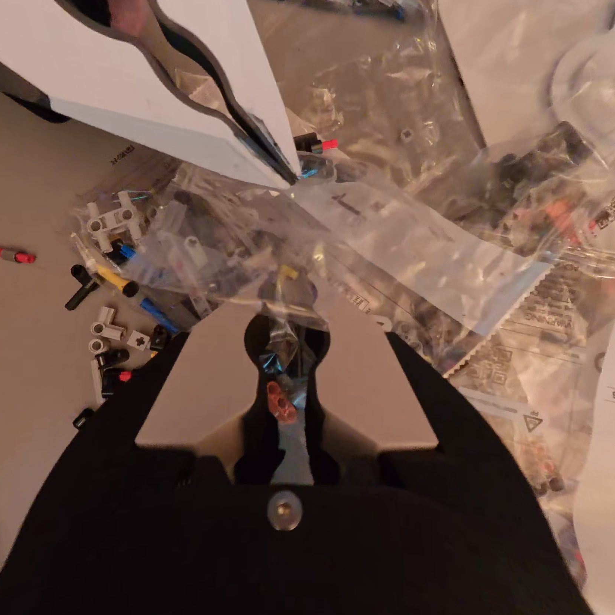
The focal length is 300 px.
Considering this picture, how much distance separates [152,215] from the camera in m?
0.16

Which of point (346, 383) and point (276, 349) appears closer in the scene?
point (346, 383)

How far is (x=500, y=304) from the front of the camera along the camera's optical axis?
144mm

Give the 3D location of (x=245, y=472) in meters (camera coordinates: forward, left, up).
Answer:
(0.156, 0.034, -0.086)

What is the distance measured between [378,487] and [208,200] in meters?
0.15

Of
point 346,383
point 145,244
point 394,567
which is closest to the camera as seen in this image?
point 394,567

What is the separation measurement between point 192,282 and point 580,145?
213 mm

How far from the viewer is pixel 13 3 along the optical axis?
5.9 cm

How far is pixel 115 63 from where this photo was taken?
0.07 metres

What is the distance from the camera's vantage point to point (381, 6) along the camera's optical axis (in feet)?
0.62

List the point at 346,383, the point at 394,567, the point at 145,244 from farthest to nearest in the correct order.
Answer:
the point at 145,244, the point at 346,383, the point at 394,567

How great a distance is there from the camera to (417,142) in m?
0.18

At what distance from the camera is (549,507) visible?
14.2cm

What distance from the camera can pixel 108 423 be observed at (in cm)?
6.4

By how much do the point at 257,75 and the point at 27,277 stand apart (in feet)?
0.57

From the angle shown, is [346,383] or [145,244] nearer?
[346,383]

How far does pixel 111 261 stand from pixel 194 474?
0.14 metres

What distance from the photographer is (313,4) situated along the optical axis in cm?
18.8

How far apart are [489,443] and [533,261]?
11.7 centimetres

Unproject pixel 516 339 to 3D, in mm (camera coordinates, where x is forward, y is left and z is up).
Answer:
(147, -95, -15)

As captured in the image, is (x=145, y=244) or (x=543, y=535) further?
(x=145, y=244)

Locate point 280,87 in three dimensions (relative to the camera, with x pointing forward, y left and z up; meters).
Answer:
(0.180, 0.018, 0.134)

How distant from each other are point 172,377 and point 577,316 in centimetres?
17.3
